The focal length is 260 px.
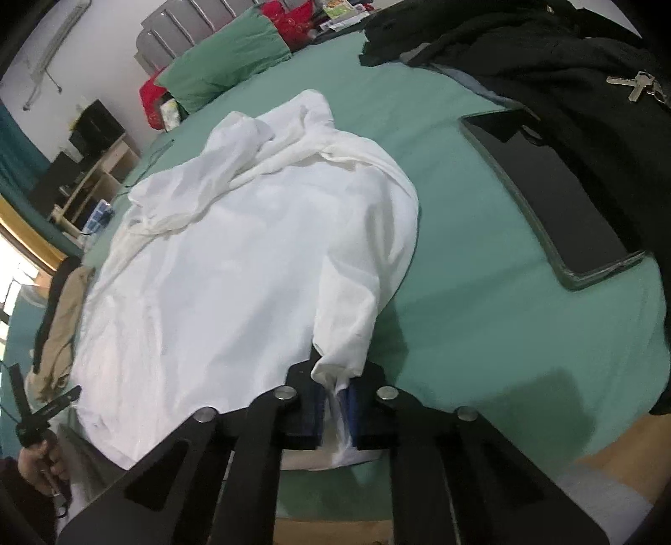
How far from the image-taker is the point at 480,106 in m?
0.169

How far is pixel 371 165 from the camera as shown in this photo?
0.159 m

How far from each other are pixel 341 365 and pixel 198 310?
128mm

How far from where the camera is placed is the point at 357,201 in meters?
0.134

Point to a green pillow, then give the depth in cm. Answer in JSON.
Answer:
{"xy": [227, 71], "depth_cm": 79.1}

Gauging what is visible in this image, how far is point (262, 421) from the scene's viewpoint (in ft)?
0.208

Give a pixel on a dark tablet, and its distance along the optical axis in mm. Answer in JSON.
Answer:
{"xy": [550, 197], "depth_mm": 102}

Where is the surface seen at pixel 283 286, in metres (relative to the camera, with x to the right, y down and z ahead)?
(-0.030, 0.005, 0.146)

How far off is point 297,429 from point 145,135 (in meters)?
2.360

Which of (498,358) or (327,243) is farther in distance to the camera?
(327,243)

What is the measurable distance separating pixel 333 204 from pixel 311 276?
53mm

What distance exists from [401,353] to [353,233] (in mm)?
60

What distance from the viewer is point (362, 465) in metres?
0.085

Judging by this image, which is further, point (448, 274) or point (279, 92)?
point (279, 92)

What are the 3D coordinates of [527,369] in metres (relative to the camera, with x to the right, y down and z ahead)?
(0.077, 0.037, 0.077)

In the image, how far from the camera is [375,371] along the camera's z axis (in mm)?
93

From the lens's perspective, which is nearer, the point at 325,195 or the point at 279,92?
the point at 325,195

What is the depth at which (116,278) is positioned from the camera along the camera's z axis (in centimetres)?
28.5

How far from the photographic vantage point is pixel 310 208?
0.172 meters
